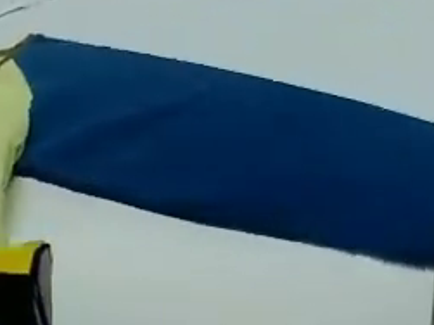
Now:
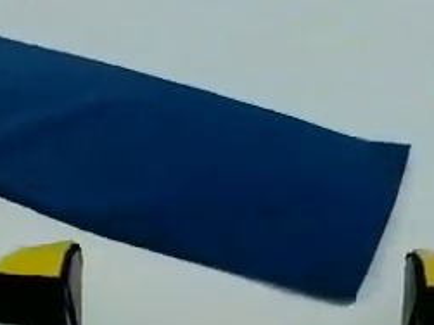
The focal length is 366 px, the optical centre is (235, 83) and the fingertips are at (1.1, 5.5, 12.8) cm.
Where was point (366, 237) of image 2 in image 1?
out of view
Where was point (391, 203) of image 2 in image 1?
out of view
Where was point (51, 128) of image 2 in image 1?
[130, 125]
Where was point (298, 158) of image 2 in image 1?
[373, 140]
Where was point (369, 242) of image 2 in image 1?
out of view
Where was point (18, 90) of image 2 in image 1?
[86, 90]
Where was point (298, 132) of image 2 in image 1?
[370, 117]
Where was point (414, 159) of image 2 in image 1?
out of view
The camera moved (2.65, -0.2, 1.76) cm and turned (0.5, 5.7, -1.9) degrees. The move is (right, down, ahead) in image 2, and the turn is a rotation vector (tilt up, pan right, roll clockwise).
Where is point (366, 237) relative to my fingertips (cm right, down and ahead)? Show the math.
Same point in image 1: out of view, so can't triangulate
Depth ≈ 15.8 cm
Right of the camera ≈ 6.3 cm
Down from the camera ≈ 7.5 cm
From the fingertips = (right, down, depth) − fingertips = (6.3, 7.5, 15.8) − (1.1, 5.5, 12.8) = (5.2, 2.0, 3.0) cm
Between the fingers? no
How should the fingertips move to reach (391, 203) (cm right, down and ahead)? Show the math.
Same point in image 1: out of view, so can't triangulate
Depth ≈ 16.9 cm
Right of the camera ≈ 8.0 cm
Down from the camera ≈ 6.1 cm
From the fingertips = (right, down, depth) − fingertips = (8.0, 6.1, 16.9) − (1.1, 5.5, 12.8) = (6.9, 0.6, 4.1) cm
Between the fingers? no
